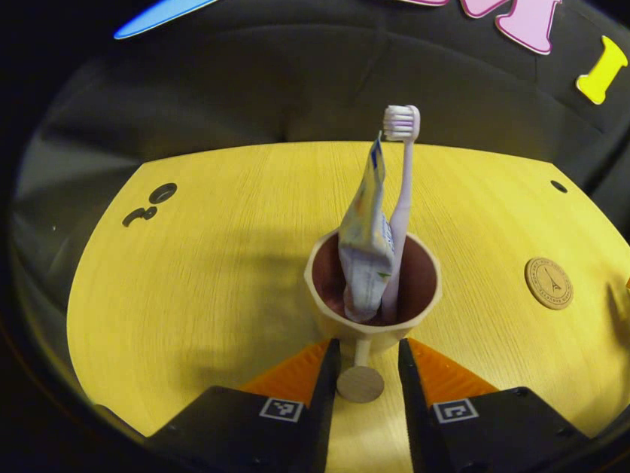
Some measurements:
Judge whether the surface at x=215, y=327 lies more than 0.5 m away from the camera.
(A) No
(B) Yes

A

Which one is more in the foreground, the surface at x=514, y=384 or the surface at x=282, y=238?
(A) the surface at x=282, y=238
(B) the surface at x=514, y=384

B

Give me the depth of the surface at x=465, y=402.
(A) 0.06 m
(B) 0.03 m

A

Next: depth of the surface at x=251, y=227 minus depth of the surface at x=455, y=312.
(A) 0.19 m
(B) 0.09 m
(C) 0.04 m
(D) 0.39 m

B

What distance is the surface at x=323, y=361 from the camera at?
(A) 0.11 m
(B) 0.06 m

A

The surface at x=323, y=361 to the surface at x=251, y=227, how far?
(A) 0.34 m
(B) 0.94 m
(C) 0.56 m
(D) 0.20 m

D

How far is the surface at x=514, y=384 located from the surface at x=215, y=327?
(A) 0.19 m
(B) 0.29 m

B

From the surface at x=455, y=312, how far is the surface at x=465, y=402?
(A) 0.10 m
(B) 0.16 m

B

